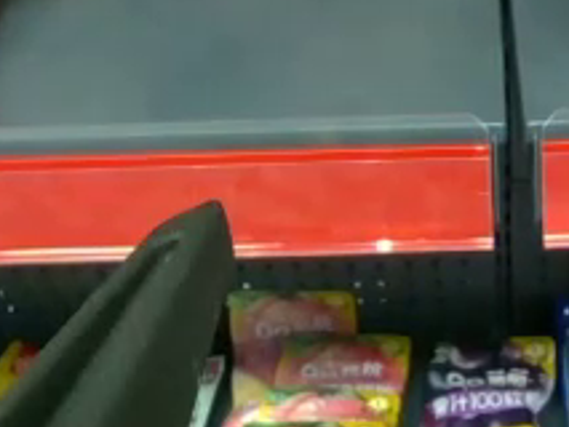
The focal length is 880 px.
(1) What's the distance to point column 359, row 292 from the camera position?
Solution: 29.6 in
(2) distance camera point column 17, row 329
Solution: 36.6 in
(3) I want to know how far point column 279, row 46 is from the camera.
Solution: 15.5 in
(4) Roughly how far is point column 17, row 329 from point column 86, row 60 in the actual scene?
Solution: 22.6 in
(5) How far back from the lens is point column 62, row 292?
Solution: 35.1 in
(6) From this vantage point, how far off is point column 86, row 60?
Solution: 16.2 in
